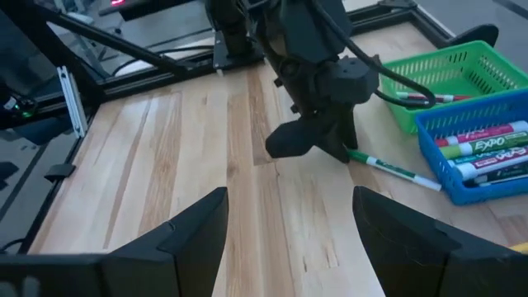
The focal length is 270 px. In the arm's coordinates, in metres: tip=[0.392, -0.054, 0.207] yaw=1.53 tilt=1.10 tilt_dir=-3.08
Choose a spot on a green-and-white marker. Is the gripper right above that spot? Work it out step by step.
Green-and-white marker: at (356, 155)
Where the gripper would land: below the image
Gap right in the image: about 0.079 m
Gap up in the image: about 0.184 m
Image right, in the arm's axes = (cos(yaw), sin(yaw)) = (cos(1.53), sin(1.53)) = (0.041, 0.999)
Image up, in the arm's axes = (-sin(yaw), cos(yaw)) = (-0.999, 0.041)
Move = gap right * image right + gap up * image up = 0.079 * (0.041, 0.999) + 0.184 * (-0.999, 0.041) = (-0.181, 0.086) m
New position = tip + move = (0.392, -0.054) + (-0.181, 0.086) = (0.211, 0.032) m
Distance to move = sqrt((-0.181)^2 + 0.086^2) = 0.200 m
Lined up (within 0.02 m)? 0.200 >= 0.02, so no
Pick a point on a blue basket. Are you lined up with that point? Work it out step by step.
Blue basket: at (459, 119)
Where the gripper would land: below the image
Gap right in the image: about 0.201 m
Gap up in the image: about 0.190 m
Image right, in the arm's axes = (cos(yaw), sin(yaw)) = (cos(1.53), sin(1.53)) = (0.041, 0.999)
Image up, in the arm's axes = (-sin(yaw), cos(yaw)) = (-0.999, 0.041)
Move = gap right * image right + gap up * image up = 0.201 * (0.041, 0.999) + 0.190 * (-0.999, 0.041) = (-0.182, 0.209) m
New position = tip + move = (0.392, -0.054) + (-0.182, 0.209) = (0.210, 0.155) m
Distance to move = sqrt((-0.182)^2 + 0.209^2) = 0.277 m
Lined up (within 0.02 m)? 0.277 >= 0.02, so no
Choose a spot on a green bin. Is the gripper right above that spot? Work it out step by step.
Green bin: at (464, 69)
Where the gripper would land: below the image
Gap right in the image: about 0.266 m
Gap up in the image: about 0.307 m
Image right, in the arm's axes = (cos(yaw), sin(yaw)) = (cos(1.53), sin(1.53)) = (0.041, 0.999)
Image up, in the arm's axes = (-sin(yaw), cos(yaw)) = (-0.999, 0.041)
Move = gap right * image right + gap up * image up = 0.266 * (0.041, 0.999) + 0.307 * (-0.999, 0.041) = (-0.296, 0.278) m
New position = tip + move = (0.392, -0.054) + (-0.296, 0.278) = (0.096, 0.224) m
Distance to move = sqrt((-0.296)^2 + 0.278^2) = 0.406 m
Lined up (within 0.02 m)? 0.406 >= 0.02, so no
